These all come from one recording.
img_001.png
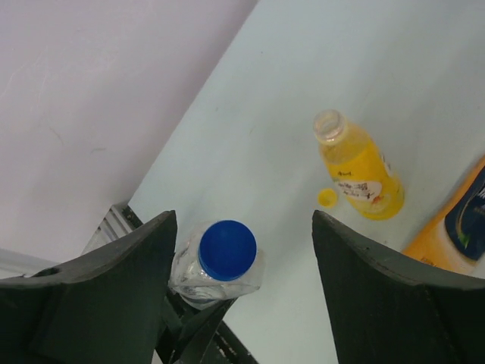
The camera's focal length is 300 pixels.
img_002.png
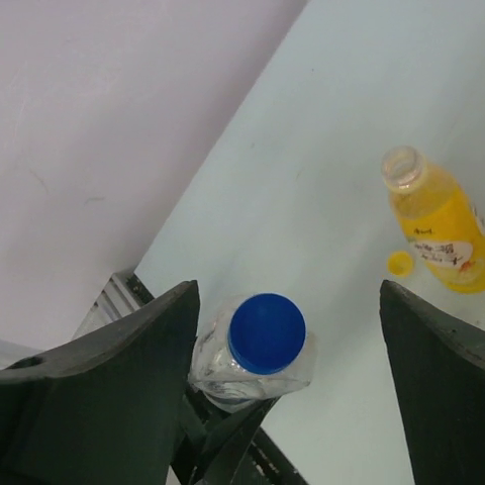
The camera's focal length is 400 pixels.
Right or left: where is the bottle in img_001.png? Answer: right
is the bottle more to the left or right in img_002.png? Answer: right
